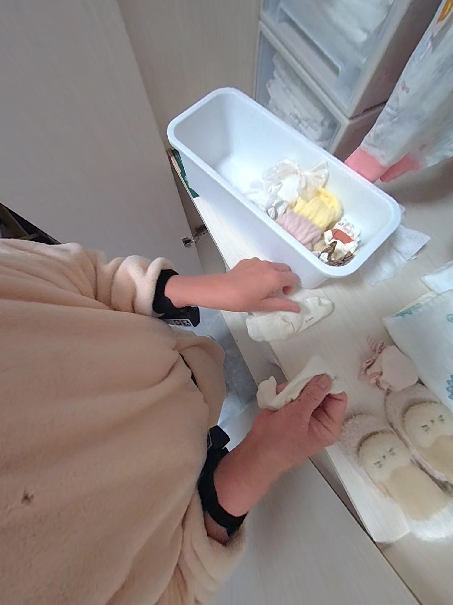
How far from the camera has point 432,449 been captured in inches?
10.87

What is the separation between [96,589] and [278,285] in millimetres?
309

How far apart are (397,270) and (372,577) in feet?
1.412

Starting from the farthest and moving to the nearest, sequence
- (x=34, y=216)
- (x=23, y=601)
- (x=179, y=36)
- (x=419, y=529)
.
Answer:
(x=34, y=216)
(x=179, y=36)
(x=419, y=529)
(x=23, y=601)

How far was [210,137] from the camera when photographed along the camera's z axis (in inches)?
14.93

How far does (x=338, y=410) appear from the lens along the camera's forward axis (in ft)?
0.749

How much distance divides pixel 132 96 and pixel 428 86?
1.762ft

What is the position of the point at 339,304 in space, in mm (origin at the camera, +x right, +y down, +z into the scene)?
(198, 3, 354)

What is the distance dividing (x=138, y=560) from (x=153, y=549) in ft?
0.058

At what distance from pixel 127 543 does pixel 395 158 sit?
0.470 m

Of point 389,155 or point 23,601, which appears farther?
point 389,155

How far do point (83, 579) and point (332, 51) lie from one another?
1.899ft

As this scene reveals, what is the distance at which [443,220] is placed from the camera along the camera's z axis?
40.3cm

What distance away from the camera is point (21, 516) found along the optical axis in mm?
122

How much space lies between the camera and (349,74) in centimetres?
25.6

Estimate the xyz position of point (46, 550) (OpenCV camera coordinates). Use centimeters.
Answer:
(-11.3, 15.7, 12.7)

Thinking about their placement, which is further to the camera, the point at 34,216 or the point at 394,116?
the point at 34,216

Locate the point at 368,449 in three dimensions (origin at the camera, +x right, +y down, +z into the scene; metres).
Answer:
(0.188, 0.195, 0.267)

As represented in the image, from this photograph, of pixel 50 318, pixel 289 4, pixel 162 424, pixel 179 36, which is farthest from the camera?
pixel 179 36

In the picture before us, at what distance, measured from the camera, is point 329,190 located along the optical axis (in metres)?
0.323

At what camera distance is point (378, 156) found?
24.8cm

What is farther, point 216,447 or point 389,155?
point 216,447

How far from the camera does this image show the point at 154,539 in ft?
0.618
